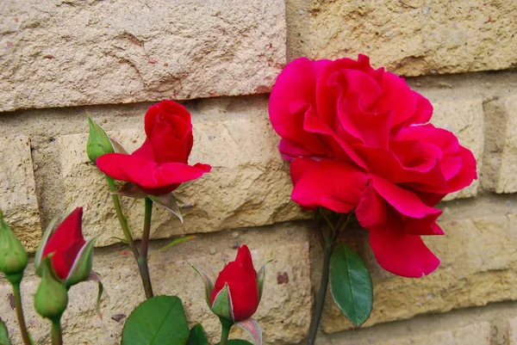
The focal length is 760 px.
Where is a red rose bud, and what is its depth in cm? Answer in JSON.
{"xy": [158, 153], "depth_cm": 35.7}
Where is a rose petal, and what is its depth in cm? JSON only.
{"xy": [148, 170], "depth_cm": 35.0}
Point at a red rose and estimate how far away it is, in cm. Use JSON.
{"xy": [369, 153], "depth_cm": 36.6}
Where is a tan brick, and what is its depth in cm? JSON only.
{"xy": [209, 196], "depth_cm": 42.0}
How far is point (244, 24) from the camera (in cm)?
41.4
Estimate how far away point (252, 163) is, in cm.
42.3
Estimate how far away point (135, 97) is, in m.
0.408
